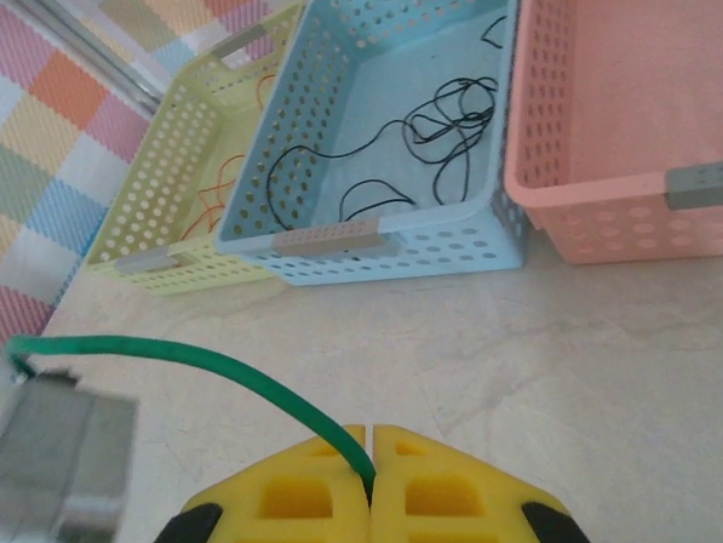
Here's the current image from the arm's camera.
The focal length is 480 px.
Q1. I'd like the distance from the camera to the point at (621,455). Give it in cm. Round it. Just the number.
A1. 22

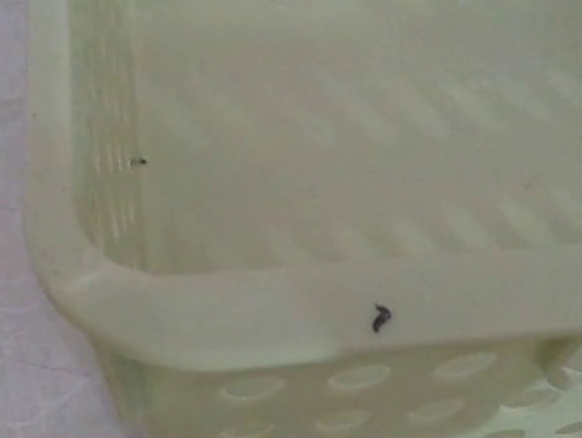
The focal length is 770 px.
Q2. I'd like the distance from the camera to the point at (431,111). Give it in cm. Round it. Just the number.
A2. 21

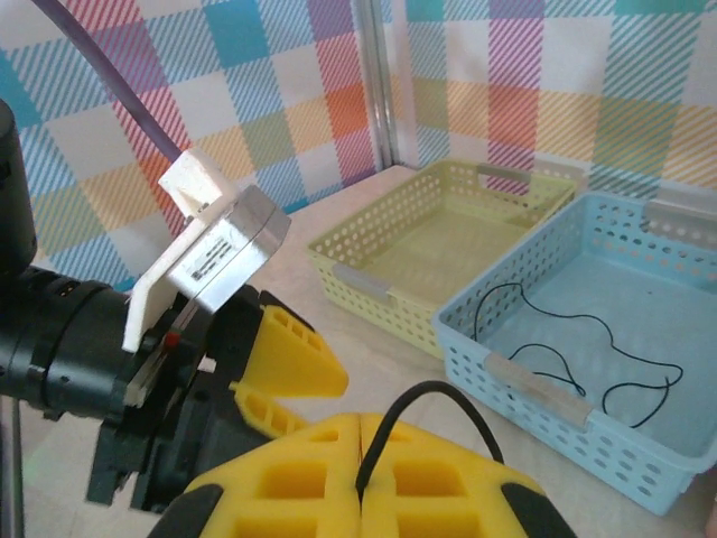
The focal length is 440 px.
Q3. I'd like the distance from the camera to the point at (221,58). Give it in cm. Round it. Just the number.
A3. 68

